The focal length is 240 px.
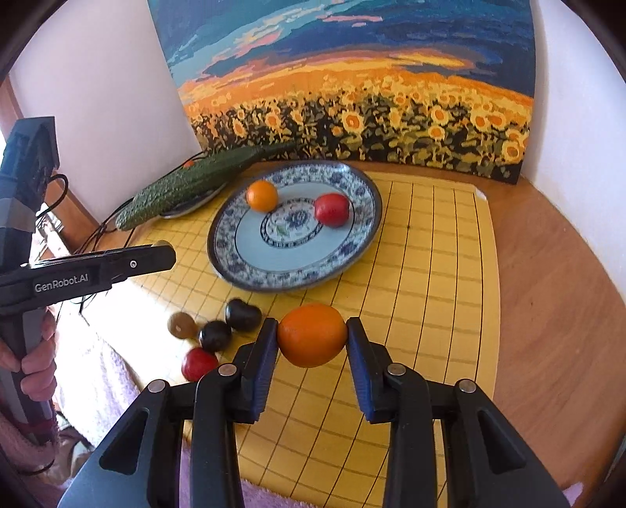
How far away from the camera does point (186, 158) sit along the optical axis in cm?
41.3

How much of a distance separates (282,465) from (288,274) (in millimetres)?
151

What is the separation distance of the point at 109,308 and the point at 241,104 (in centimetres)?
34.4

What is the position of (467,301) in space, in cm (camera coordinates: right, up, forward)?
(11.8, -3.0, 15.6)

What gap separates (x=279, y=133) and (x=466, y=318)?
12.29 inches

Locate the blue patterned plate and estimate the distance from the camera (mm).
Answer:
(234,218), 256 mm

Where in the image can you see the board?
(430, 273)

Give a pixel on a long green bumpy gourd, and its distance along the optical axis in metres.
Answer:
(187,187), 0.271 metres

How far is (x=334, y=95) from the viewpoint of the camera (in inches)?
9.06

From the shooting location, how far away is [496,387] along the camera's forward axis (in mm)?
116

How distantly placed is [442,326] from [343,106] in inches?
9.96

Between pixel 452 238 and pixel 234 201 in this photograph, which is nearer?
pixel 452 238

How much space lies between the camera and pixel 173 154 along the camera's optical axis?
39.8 centimetres

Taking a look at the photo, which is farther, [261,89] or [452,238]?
[261,89]

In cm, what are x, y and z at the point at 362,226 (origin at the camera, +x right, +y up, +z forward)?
(4.2, 3.1, 20.8)

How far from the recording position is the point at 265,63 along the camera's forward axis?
21.5cm

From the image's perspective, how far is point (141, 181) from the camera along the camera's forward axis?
0.41 m

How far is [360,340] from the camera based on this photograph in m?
0.09

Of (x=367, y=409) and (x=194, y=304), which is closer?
(x=367, y=409)

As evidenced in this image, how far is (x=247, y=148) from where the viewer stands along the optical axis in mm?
283

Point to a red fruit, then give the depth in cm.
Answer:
(331,210), 20.1 cm
